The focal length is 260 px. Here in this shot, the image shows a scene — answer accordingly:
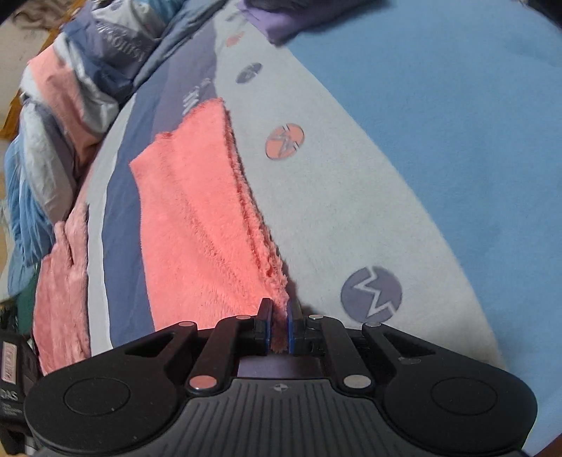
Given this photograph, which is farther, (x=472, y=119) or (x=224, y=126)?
(x=224, y=126)

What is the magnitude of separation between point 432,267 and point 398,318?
0.037 metres

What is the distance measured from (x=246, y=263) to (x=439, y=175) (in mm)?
142

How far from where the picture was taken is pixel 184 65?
41.4cm

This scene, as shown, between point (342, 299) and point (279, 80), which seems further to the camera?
point (279, 80)

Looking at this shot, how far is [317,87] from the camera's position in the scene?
0.716 feet

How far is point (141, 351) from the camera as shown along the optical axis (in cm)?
7.0

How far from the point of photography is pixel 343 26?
0.226 meters

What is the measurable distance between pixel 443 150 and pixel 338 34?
0.198 meters

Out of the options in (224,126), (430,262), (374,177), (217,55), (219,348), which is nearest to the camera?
(219,348)

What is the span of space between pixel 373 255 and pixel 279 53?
275 mm

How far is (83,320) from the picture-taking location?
352 mm

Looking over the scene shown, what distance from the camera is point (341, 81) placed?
0.206 metres

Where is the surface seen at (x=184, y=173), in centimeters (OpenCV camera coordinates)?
(-8.9, -6.6, 22.5)

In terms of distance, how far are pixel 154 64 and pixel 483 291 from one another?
776 mm

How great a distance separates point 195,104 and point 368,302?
0.346 m

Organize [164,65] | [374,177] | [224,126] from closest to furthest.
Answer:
[374,177] → [224,126] → [164,65]

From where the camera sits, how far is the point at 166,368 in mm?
61

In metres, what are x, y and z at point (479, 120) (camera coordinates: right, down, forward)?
(0.150, -0.094, 0.139)

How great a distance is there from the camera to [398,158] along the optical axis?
6.50 inches

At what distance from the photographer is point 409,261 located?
0.147 metres

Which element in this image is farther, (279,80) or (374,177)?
(279,80)

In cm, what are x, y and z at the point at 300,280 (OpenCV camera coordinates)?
(1.3, 2.4, 17.8)
